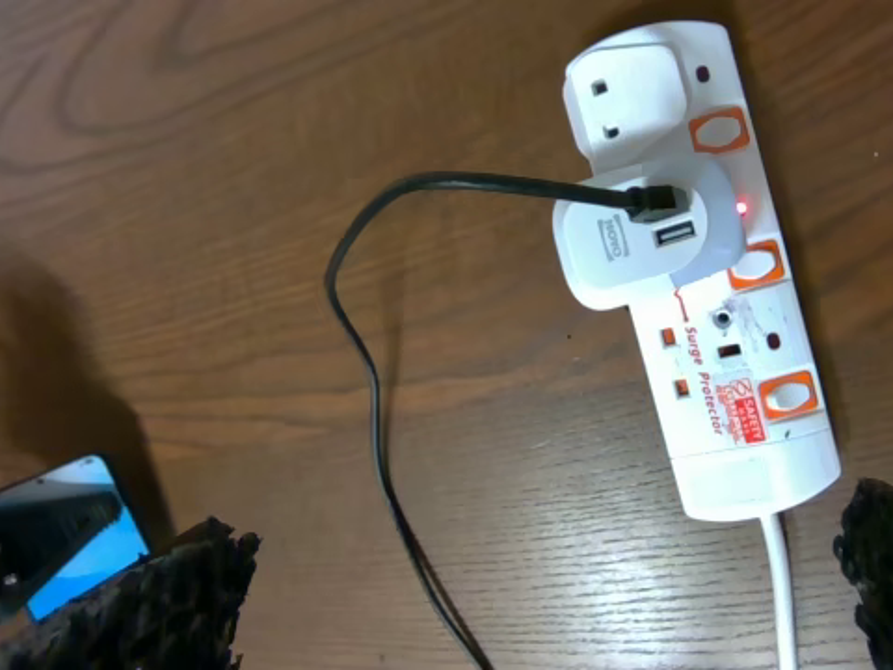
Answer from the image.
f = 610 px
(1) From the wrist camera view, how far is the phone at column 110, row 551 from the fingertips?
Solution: 0.419 m
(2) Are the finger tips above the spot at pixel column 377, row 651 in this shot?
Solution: yes
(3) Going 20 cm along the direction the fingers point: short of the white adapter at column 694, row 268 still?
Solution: no
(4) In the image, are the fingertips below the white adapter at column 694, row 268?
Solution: yes
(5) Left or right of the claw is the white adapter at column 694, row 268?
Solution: right
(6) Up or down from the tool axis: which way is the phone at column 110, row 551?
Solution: down
